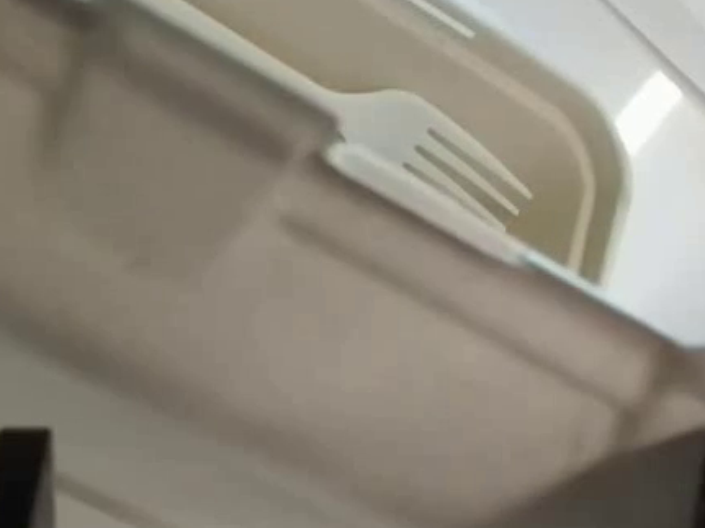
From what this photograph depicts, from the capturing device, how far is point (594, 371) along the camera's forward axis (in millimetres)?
154

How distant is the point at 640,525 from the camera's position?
171 mm

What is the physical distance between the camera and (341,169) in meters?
0.137

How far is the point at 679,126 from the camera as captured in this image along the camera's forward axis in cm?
48.5

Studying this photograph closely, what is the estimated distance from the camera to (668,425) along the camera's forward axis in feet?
0.526

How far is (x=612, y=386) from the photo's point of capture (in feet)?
0.511

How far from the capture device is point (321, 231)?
142 millimetres

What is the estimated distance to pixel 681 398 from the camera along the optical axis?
6.17 inches
